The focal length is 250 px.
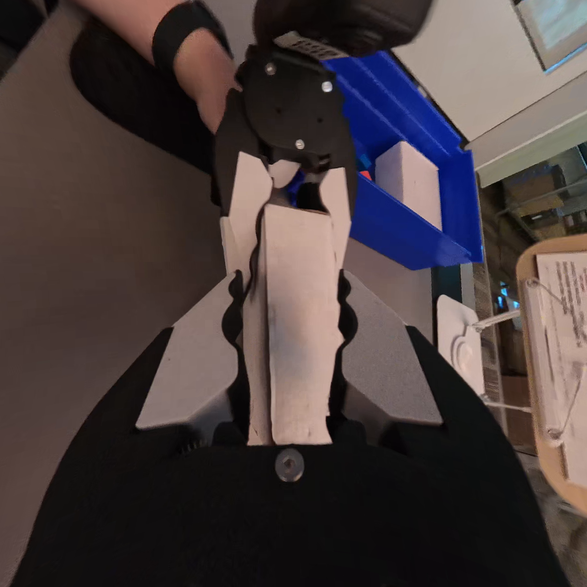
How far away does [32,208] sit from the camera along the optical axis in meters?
0.180

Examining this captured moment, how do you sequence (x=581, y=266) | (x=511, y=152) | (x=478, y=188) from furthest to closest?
(x=478, y=188)
(x=511, y=152)
(x=581, y=266)

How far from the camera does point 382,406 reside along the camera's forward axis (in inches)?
2.54

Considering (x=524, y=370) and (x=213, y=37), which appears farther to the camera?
(x=524, y=370)

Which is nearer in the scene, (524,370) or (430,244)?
(430,244)

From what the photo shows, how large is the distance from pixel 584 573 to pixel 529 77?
495.4cm

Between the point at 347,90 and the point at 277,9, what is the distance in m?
0.279

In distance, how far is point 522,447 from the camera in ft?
6.516

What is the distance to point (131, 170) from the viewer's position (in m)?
0.220

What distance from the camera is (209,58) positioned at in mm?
195

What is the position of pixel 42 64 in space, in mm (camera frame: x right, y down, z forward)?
(-203, -185, 199)

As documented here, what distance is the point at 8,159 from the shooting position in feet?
0.582

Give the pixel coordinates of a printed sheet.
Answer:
[565, 317]

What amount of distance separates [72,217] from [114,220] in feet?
0.087

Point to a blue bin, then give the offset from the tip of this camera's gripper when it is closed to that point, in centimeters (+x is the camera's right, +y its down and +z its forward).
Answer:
(404,229), offset (14.3, -6.8, 16.1)

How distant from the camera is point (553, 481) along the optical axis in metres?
0.288

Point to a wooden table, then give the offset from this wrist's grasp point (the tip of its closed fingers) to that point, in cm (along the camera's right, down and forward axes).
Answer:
(524, 273), offset (34.5, -1.7, 21.4)

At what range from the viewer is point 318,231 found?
17.6cm

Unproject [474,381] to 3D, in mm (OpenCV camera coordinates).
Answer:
(351, 171, 478)

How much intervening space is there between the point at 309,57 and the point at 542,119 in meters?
3.564
